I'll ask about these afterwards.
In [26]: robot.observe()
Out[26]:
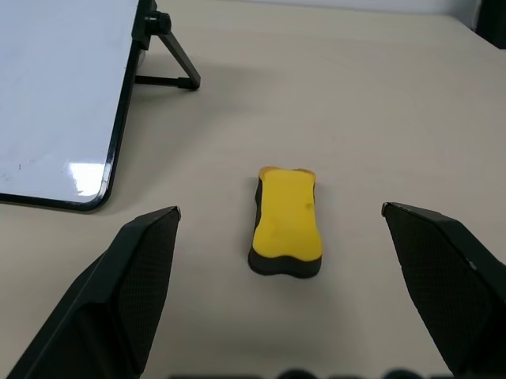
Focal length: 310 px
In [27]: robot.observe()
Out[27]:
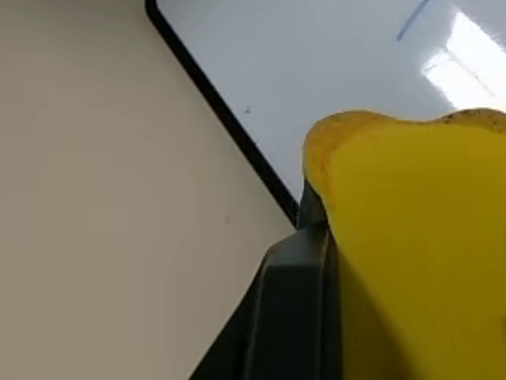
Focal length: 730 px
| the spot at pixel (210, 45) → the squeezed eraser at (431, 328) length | 159 mm |
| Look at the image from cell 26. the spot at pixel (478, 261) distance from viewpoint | 66 mm |
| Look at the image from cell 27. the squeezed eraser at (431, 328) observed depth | 87 mm |
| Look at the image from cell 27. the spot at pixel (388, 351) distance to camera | 87 mm |
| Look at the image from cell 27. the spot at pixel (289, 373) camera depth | 68 mm |
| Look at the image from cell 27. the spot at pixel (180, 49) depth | 235 mm |
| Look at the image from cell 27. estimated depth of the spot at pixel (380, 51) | 201 mm |
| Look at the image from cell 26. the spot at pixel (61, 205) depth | 188 mm |
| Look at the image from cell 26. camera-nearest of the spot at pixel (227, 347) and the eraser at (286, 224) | the spot at pixel (227, 347) |
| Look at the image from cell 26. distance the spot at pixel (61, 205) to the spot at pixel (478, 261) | 203 mm |
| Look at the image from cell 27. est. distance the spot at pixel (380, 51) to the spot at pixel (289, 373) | 148 mm |
